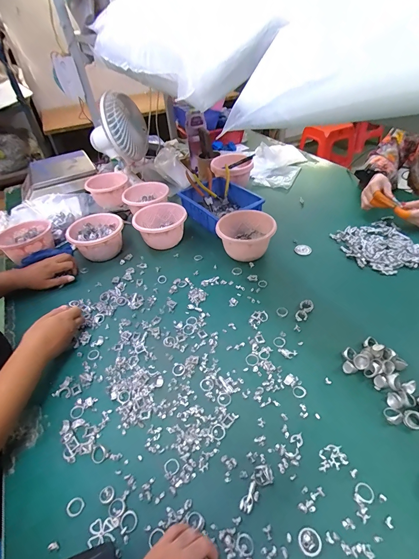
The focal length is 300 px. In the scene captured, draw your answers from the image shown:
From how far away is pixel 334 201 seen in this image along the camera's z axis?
0.96 m

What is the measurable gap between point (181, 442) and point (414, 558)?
1.025ft

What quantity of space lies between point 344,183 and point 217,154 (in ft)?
1.54

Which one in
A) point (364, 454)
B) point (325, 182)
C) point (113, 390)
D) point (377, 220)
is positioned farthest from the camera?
point (325, 182)

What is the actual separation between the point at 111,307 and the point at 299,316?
1.375 ft

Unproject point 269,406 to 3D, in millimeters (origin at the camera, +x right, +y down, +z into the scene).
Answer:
(99, 210, 490)

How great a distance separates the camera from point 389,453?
426 millimetres

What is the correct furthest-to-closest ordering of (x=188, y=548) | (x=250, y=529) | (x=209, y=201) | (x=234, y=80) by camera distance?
(x=209, y=201) > (x=250, y=529) > (x=188, y=548) > (x=234, y=80)

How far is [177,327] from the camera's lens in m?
0.63

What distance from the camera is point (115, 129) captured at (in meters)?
0.89

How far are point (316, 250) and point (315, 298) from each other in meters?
0.18

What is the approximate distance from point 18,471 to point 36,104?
2207mm

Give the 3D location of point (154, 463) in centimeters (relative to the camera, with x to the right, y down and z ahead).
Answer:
(-8.2, 27.4, 44.3)

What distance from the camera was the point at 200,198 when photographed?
0.97 m

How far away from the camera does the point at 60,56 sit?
3.275 feet

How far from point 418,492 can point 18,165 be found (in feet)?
7.09

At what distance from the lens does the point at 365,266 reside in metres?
0.72

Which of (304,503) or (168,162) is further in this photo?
(168,162)

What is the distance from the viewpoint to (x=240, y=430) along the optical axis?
18.29 inches

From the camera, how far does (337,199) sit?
3.196ft

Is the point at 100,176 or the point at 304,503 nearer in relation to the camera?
the point at 304,503

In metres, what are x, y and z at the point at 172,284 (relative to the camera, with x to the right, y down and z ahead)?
(-0.089, 0.013, 0.724)

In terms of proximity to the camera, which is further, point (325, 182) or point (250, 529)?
point (325, 182)
